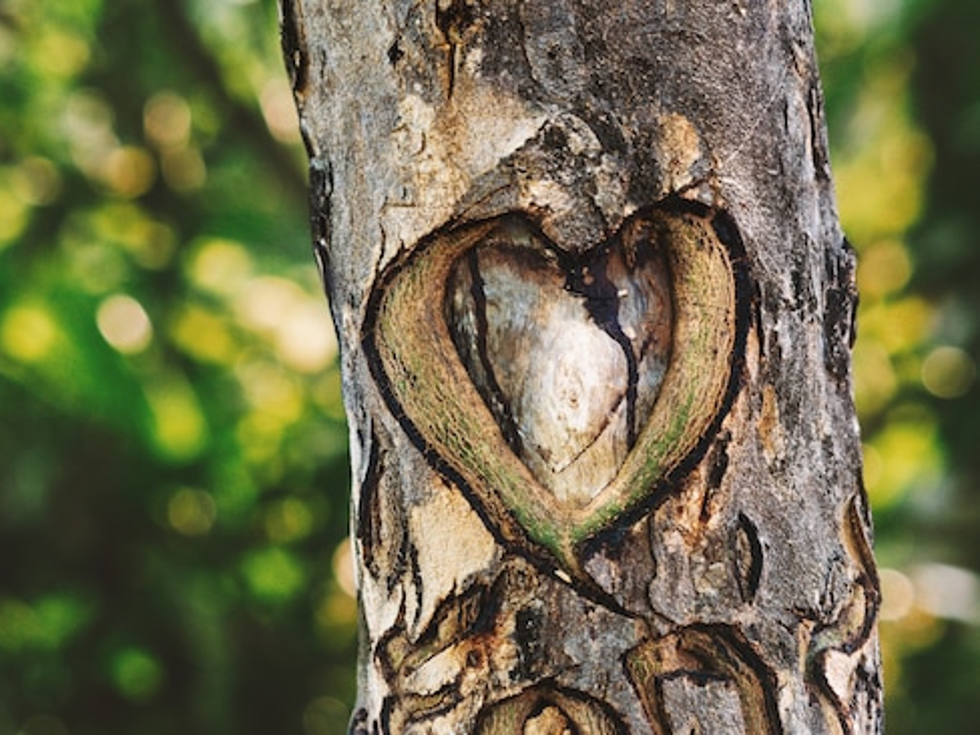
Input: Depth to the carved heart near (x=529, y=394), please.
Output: About 75.6 centimetres.
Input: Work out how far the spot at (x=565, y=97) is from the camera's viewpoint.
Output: About 72.9 centimetres.
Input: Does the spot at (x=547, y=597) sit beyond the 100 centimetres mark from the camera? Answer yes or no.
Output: No.
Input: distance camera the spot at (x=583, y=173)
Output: About 73.2 centimetres.
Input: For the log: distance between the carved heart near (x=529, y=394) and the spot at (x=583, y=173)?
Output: About 8.3 centimetres.
